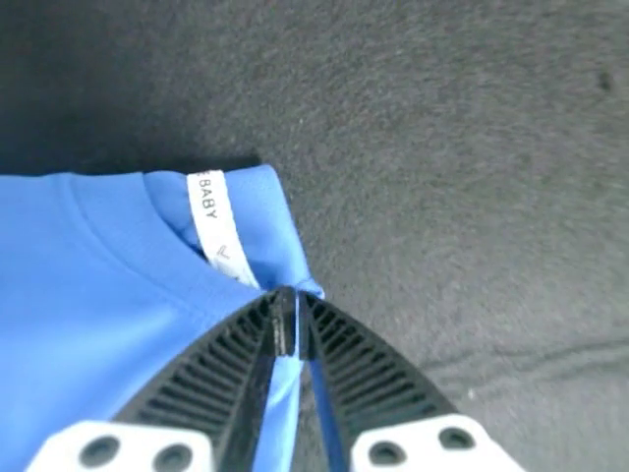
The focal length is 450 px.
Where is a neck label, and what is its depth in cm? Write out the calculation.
Location: (211, 221)
Endpoints: (200, 172), (234, 277)
Size in pixels = √((234 - 200)² + (277 - 172)²) = 110 px
Physical size ≈ 3.9 cm
Distance = focal length · physical size / size in pixels = 450 · 3.9 / 110 = 16.0 cm
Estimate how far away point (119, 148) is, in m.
0.159
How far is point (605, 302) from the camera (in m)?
0.171
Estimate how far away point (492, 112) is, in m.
0.159
